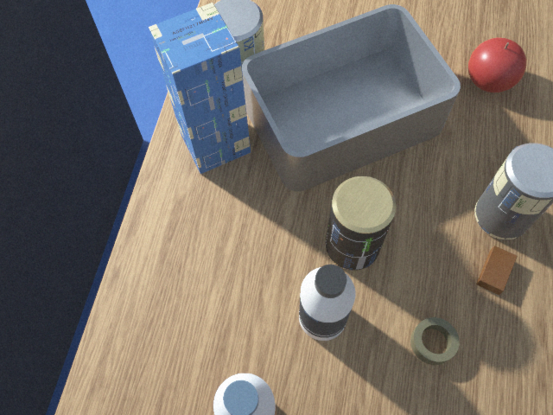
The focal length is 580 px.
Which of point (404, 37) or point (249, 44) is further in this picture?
point (404, 37)

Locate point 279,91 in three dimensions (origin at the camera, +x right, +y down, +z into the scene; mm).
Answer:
(4, -163, 813)

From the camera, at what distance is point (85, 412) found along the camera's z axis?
24.95 inches

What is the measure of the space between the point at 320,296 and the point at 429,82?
0.358 meters

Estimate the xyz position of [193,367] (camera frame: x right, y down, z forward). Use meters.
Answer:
(-0.095, 0.181, 0.654)

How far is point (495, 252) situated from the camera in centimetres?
69.1

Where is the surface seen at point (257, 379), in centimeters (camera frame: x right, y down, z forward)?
(-1.8, 16.0, 53.5)

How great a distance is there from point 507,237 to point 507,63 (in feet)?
0.741

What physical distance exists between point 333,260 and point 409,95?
0.882 feet

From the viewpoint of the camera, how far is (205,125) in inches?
26.52

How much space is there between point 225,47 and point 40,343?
3.003 feet

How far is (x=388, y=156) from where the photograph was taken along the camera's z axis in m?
0.768

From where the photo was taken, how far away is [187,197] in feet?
2.451

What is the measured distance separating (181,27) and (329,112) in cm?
26.7

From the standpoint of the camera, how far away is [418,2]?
883mm

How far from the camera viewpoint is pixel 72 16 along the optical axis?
3.677 ft

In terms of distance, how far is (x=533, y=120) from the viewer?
0.789m

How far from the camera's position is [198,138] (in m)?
0.689

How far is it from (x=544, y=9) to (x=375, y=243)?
50.2 cm
